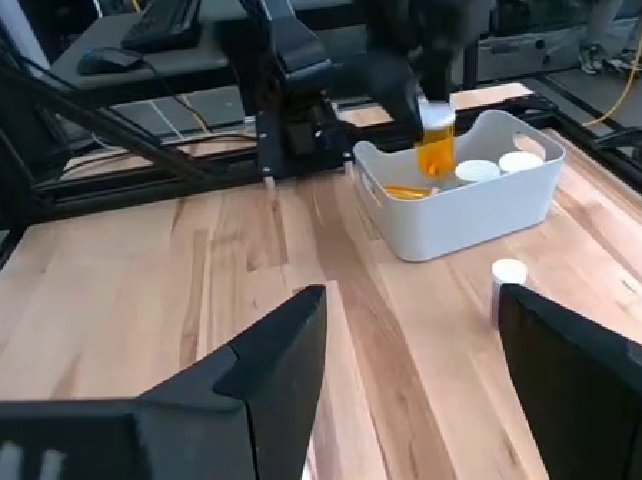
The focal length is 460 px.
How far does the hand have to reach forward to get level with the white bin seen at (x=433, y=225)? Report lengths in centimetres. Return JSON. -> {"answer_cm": 30.9}
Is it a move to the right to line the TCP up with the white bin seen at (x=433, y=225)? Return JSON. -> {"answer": true}
